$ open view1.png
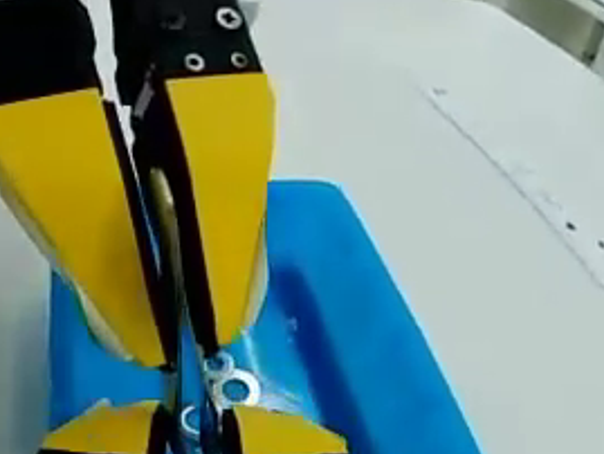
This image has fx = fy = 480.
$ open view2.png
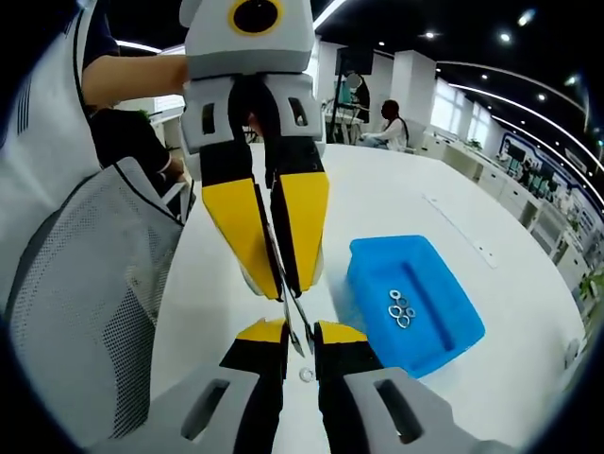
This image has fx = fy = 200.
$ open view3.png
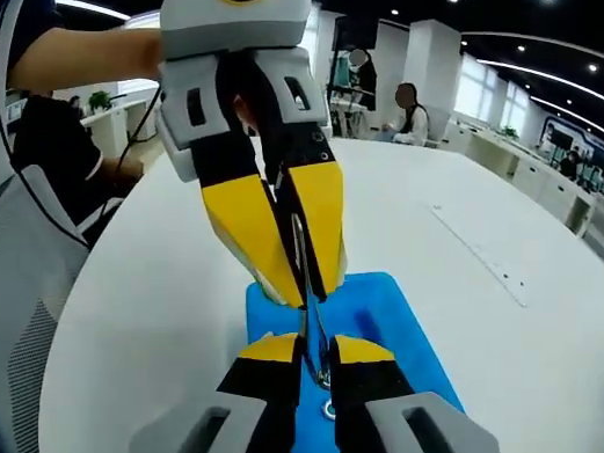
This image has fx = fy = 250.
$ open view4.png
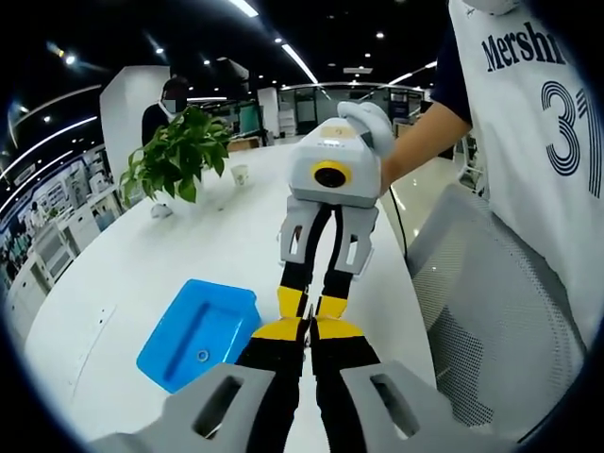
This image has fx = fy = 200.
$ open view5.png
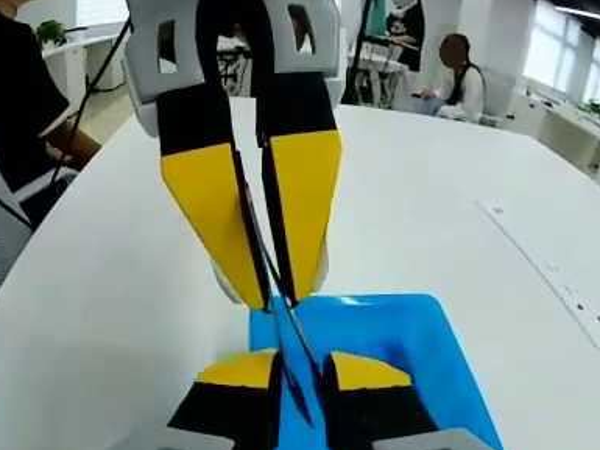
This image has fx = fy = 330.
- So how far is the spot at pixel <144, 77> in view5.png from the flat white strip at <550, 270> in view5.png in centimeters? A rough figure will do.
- 45 cm.
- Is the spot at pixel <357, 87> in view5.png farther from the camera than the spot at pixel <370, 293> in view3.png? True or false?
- True.
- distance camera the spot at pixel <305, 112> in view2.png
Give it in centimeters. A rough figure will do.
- 9 cm.
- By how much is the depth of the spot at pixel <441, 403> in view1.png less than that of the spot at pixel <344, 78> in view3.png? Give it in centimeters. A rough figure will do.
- 149 cm.
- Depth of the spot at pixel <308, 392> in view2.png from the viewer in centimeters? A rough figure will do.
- 14 cm.
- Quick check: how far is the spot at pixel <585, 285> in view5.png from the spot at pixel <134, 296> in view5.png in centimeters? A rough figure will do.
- 51 cm.
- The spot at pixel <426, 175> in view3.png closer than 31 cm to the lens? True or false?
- False.
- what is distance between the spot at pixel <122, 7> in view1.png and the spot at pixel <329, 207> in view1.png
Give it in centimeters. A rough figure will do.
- 14 cm.
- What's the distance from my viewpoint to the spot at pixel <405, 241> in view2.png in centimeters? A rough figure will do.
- 25 cm.
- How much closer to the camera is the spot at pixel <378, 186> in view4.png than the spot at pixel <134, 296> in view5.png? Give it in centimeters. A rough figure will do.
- 9 cm.
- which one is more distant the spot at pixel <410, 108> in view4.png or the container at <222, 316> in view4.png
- The spot at pixel <410, 108> in view4.png.
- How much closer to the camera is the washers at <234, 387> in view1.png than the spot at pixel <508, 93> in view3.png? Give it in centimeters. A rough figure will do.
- 347 cm.
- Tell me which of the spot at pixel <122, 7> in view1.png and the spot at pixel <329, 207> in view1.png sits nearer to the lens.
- The spot at pixel <122, 7> in view1.png.
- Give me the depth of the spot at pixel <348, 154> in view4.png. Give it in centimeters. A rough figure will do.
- 12 cm.
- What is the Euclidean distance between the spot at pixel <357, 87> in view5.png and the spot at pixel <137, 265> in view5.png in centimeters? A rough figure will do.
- 224 cm.
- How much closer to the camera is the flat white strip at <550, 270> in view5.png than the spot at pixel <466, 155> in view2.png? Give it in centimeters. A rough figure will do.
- 173 cm.
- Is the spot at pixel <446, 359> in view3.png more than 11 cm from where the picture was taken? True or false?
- True.
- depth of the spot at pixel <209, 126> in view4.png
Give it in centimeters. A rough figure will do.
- 48 cm.
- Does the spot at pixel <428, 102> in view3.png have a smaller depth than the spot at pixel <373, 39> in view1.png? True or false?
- False.
